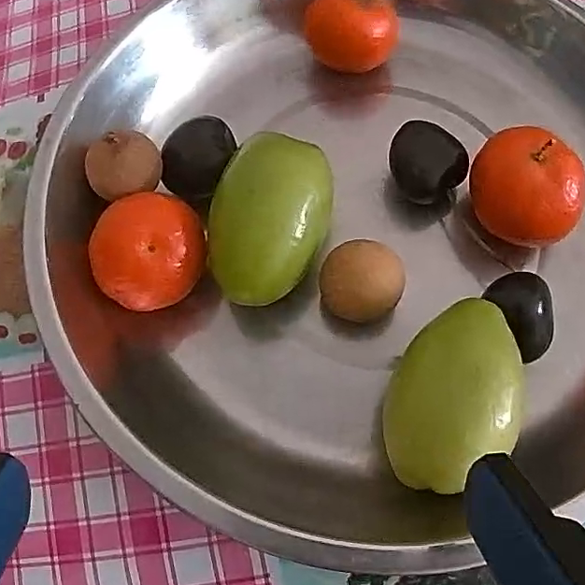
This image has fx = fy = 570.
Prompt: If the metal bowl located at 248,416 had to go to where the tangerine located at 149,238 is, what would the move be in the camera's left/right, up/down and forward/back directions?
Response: 2.9 cm to the left; 5.4 cm up; 0.5 cm back.

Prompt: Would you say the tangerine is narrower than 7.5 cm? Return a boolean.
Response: True

